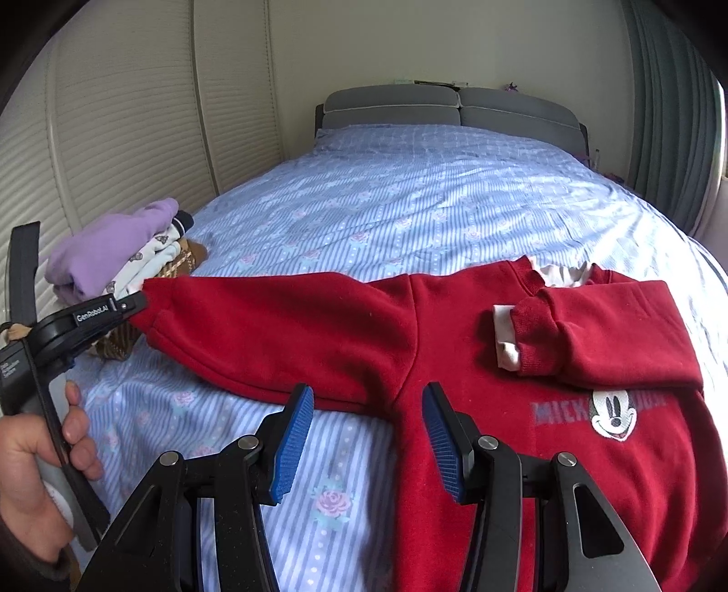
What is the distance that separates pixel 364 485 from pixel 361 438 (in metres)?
0.035

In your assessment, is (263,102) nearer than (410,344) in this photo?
No

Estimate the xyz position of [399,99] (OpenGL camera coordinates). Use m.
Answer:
(0.199, 1.358, -1.397)

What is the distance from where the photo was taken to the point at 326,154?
1106 mm

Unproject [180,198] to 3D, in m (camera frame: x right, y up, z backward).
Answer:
(-0.956, 0.579, -1.101)

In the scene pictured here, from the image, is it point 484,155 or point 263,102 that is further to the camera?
point 263,102

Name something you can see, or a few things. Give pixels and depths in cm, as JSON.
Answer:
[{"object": "grey headboard", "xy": [450, 107], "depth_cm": 135.9}, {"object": "bed", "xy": [410, 196], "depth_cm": 48.9}, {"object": "small red sweatshirt", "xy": [454, 327], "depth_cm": 23.5}]

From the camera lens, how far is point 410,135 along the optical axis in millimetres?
1151

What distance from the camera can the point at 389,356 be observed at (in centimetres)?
21.7

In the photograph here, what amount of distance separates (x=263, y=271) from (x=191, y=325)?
131 millimetres

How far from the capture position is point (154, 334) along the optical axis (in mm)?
198

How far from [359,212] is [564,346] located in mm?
372

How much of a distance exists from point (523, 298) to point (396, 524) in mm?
232

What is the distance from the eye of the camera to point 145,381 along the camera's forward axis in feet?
0.706

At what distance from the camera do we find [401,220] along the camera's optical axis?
1.271 ft

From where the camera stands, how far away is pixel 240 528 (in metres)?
0.042

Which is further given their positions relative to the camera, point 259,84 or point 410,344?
point 259,84

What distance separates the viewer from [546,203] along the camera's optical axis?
0.468 m
